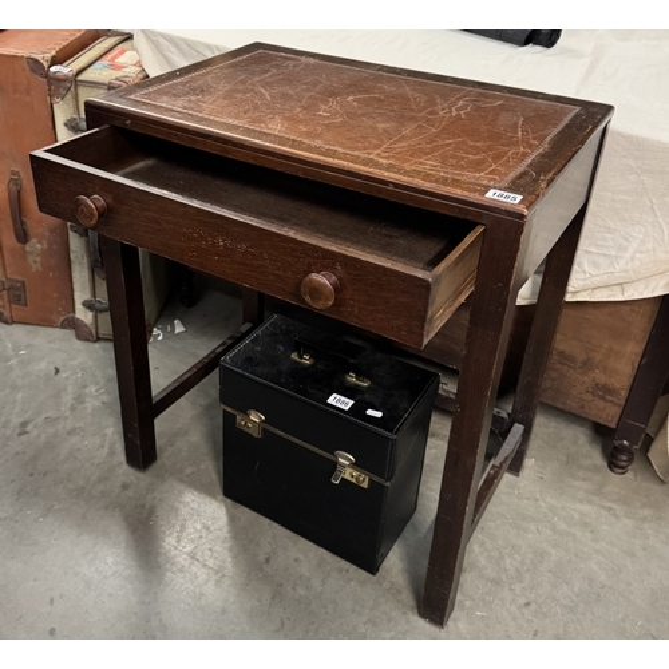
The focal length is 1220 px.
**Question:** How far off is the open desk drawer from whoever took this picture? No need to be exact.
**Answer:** Roughly 5ft.

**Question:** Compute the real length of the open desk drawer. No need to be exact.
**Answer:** Roughly 2ft at its longest.

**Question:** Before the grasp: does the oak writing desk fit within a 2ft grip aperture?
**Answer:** No.

